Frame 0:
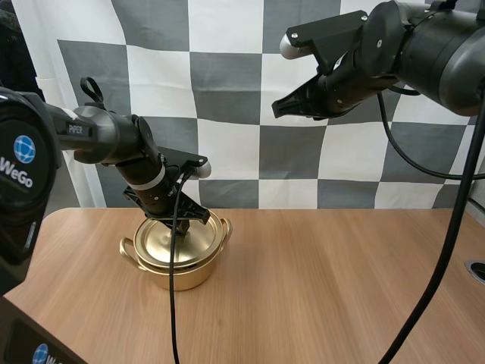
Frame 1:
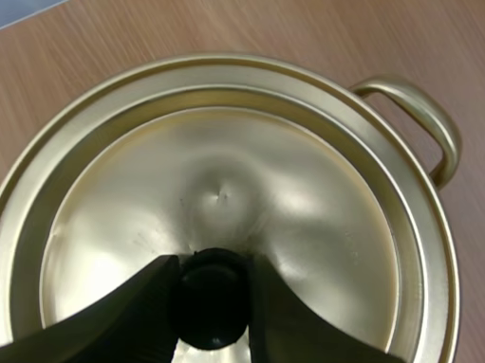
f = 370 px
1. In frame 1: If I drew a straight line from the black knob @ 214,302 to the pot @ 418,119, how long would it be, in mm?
It's about 95 mm.
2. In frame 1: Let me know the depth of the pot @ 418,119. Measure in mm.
Maybe 131 mm.
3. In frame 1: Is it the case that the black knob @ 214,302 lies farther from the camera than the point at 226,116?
No
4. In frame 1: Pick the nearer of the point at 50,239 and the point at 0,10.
The point at 50,239, I think.
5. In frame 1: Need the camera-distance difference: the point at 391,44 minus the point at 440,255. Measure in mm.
Roughly 102 mm farther from the camera.
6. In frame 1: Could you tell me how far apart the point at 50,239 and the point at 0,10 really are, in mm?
231 mm or so.
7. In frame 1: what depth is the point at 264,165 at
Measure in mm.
The camera is 142 mm from the point at 264,165.
